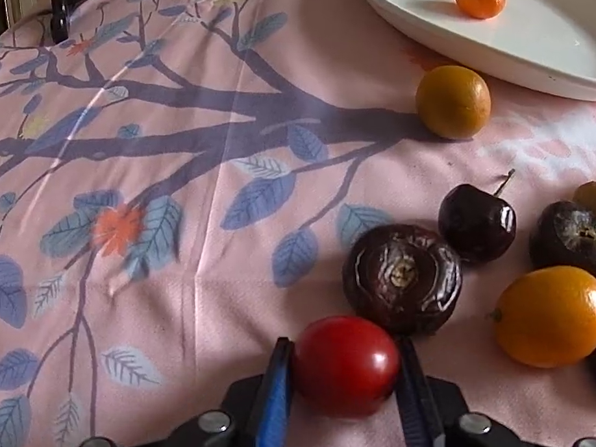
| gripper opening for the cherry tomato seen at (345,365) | 3.0 centimeters |
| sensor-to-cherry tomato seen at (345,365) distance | 10.2 centimeters |
